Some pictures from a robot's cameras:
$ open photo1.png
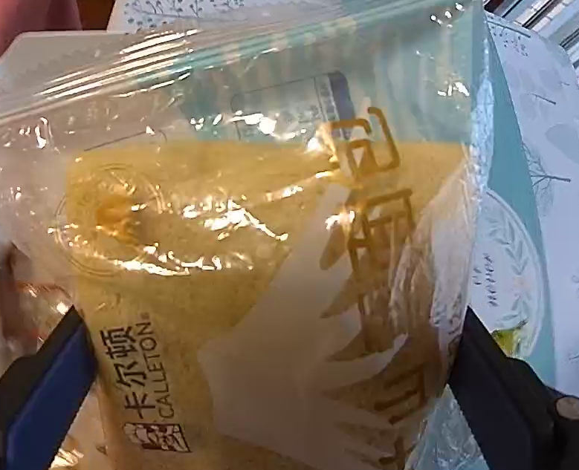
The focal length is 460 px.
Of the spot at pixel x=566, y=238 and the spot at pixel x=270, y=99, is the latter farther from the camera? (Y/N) N
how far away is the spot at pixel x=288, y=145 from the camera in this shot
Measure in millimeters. approximately 97mm
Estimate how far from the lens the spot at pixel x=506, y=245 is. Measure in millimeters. approximately 426mm
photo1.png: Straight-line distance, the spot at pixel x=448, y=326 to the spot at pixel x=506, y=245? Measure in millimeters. approximately 372mm
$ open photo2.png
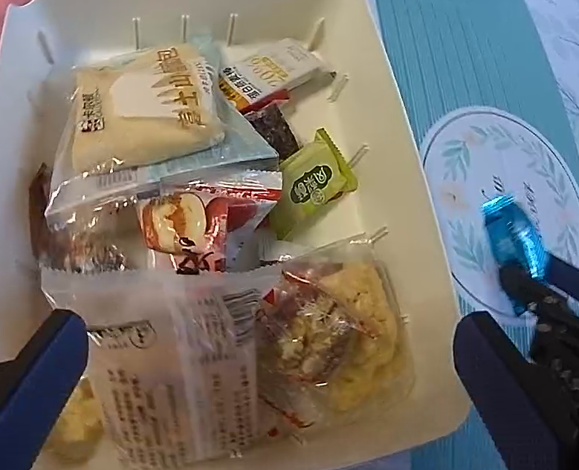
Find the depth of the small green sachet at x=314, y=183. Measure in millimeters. approximately 306mm
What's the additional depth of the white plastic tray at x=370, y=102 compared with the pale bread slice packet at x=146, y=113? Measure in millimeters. approximately 41mm
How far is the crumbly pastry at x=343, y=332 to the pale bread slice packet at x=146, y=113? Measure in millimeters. approximately 168mm
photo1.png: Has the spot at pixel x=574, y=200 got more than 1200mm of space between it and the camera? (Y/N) N
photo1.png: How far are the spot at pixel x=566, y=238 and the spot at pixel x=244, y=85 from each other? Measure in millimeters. approximately 501mm
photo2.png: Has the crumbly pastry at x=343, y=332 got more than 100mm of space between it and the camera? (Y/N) Y
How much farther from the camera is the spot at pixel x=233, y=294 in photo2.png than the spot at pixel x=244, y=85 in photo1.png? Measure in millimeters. 109mm
